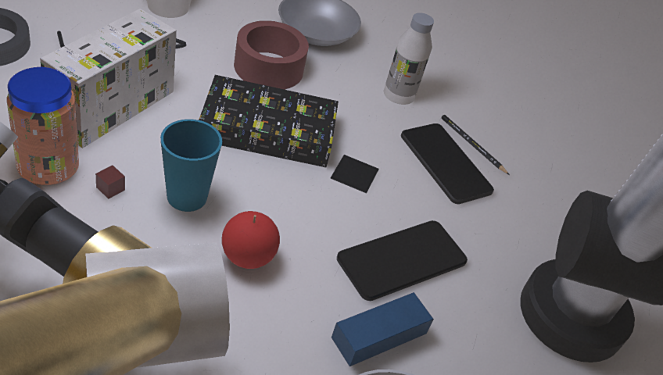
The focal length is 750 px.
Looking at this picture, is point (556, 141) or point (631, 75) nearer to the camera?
point (556, 141)

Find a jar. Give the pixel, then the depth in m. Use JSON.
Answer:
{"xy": [43, 125], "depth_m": 0.804}

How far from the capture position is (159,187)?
90.6 centimetres

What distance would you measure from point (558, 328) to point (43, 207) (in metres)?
0.55

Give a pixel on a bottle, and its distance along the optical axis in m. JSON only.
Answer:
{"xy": [410, 61], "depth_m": 1.054}

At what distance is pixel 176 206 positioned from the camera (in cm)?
88.2

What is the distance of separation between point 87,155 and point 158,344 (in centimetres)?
41.2

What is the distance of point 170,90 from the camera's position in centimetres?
102.3

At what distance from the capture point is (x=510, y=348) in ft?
2.75

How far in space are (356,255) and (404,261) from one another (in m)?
0.06

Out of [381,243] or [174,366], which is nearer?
[174,366]

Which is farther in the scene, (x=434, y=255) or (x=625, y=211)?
(x=434, y=255)

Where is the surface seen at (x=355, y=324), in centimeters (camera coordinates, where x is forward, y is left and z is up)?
(78.4, -2.5, -14.3)

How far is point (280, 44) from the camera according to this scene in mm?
1121

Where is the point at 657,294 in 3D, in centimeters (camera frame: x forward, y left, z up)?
(76.4, -33.1, -10.9)

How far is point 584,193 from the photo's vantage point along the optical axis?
31.47 inches

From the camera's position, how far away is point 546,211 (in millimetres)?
1006

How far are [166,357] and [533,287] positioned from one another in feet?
1.43

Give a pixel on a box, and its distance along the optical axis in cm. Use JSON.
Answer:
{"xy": [271, 120], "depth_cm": 97.3}

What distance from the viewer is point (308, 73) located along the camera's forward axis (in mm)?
1119

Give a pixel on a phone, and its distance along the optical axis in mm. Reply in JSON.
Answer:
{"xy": [447, 163], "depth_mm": 1023}
